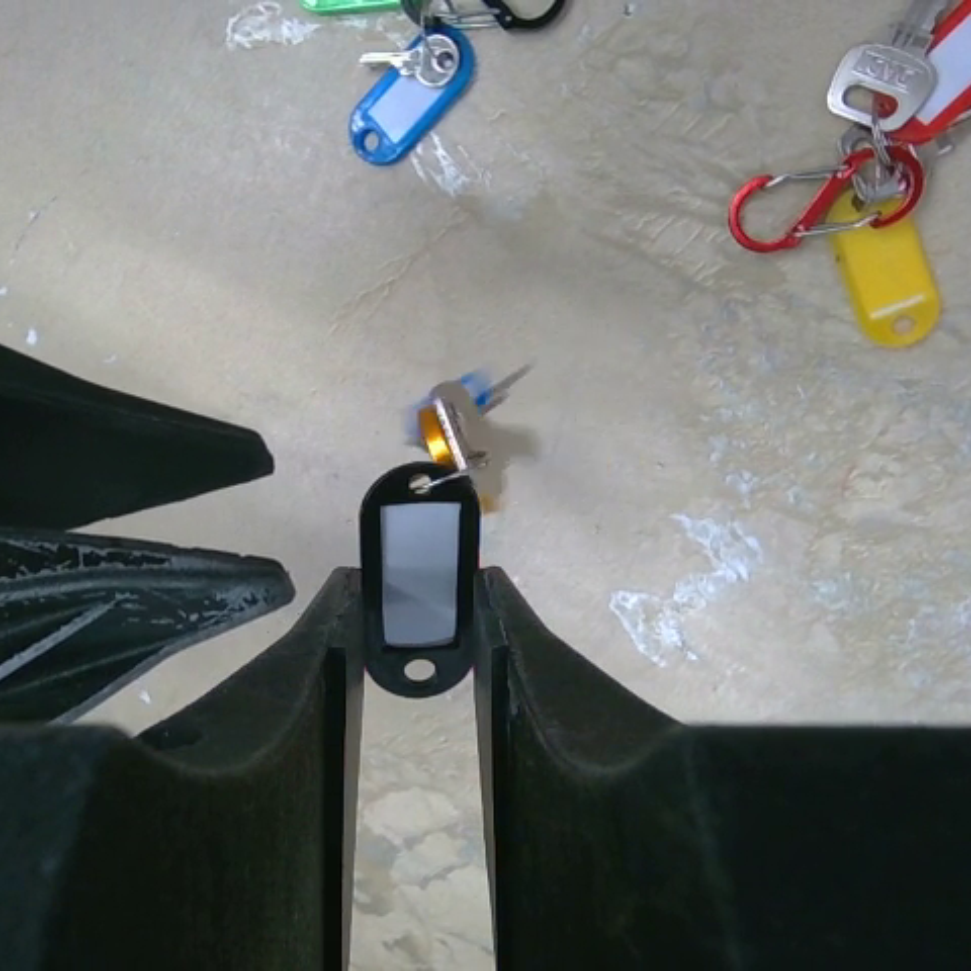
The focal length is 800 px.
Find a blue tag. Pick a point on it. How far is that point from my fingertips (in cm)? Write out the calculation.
Where the fingertips would meet: pixel (420, 580), depth ≈ 15.0 cm
Blue tag: pixel (401, 110), depth ≈ 25.8 cm
Forward = object depth - fingertip depth = 25.8 - 15.0 = 10.8 cm
Right of the fingertips ≈ -0.7 cm
Down from the fingertips ≈ -14.1 cm
Straight-line distance = sqrt(forward^2 + right^2 + down^2) = sqrt(10.8^2 + (-0.7)^2 + (-14.1)^2) = 17.8 cm
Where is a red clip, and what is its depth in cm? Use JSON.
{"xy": [838, 177], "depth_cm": 22.5}
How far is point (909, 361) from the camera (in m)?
0.240
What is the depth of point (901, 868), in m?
0.031
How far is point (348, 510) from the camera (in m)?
0.307
